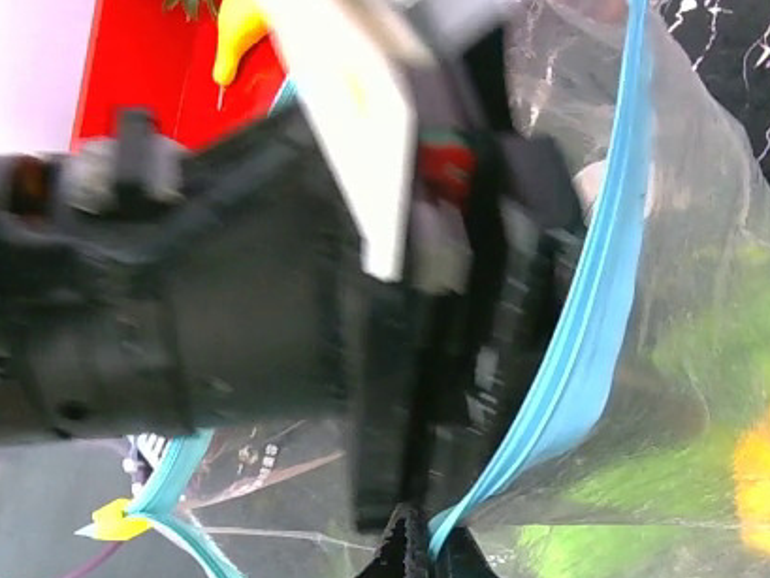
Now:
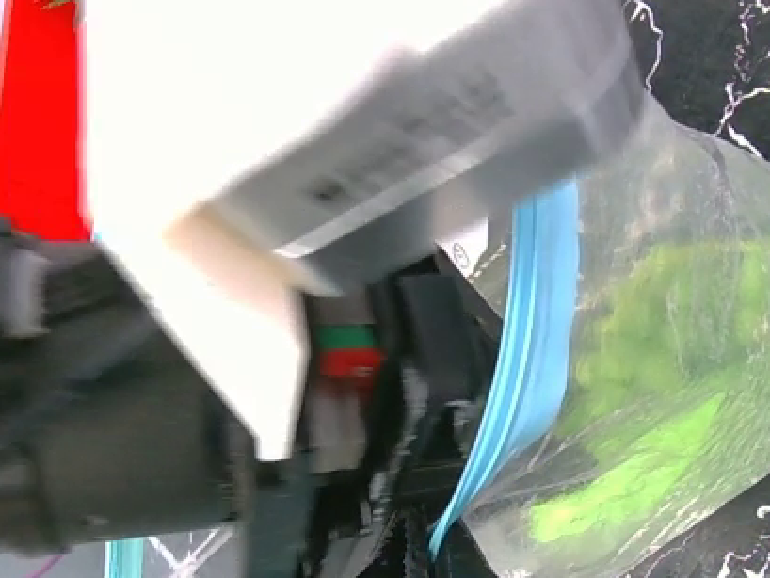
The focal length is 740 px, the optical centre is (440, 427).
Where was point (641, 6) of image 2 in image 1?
[768, 52]
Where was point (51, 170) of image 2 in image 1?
hidden
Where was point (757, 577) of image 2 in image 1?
out of view
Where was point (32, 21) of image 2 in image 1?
[124, 6]
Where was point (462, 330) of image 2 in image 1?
moved
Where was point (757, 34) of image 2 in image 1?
out of view
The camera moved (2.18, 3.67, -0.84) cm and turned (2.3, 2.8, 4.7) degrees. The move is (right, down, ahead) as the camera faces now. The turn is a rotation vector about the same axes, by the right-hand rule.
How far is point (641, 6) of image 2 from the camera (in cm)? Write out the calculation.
Match in image 1: (768, 52)
Lens distortion: small
Corrected for the turn = (768, 52) rotated by (-2.3, -2.8, -4.7) degrees = (691, 72)
Shift in y = 72 - 6 = 66 px
Pixels from centre = 72 - 427 = -355 px
Depth = (focal length * move down - pixels from centre * move ahead) / shift = (740 * 3.67 - (-355) * (-0.84)) / 66 = (2715.8 - 298.2) / 66 = 2417.6 / 66 = 36.6 cm
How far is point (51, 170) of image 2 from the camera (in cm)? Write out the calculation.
Match in image 1: hidden, so can't triangulate
Depth by eye ~ 57.2 cm
